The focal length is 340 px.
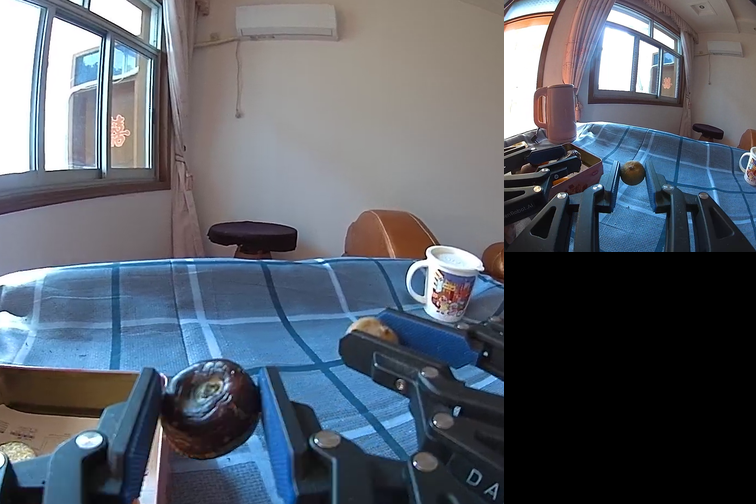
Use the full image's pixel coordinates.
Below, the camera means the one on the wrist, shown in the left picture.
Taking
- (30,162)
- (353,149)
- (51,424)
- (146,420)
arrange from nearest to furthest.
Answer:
(146,420) < (51,424) < (30,162) < (353,149)

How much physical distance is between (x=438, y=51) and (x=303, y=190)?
5.786ft

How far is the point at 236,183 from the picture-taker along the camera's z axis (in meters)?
2.641

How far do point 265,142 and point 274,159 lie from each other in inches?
6.12

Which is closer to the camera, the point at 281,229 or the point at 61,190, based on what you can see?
the point at 61,190

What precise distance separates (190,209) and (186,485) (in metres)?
2.410

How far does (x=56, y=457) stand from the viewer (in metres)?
0.059

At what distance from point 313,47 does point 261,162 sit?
1088 mm

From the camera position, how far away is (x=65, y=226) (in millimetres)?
1376

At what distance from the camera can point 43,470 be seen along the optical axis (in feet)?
0.187

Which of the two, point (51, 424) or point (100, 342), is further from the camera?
point (100, 342)

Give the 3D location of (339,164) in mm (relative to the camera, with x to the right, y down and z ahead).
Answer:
(687, -681, 2471)

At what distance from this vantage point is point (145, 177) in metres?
2.206

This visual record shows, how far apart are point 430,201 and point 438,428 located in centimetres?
271.5

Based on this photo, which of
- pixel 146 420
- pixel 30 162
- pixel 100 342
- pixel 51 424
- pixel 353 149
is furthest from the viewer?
pixel 353 149

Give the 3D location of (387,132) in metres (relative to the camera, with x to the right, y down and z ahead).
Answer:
(1.069, -0.951, 2.333)

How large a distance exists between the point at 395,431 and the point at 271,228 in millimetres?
2102

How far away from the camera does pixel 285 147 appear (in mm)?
2524

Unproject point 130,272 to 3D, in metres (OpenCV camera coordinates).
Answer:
(-0.162, 0.025, 0.425)

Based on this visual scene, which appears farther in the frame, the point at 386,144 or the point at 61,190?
the point at 386,144

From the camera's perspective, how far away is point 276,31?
2242 millimetres

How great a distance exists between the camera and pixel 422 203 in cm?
238.8

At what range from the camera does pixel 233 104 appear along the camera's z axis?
8.257 feet
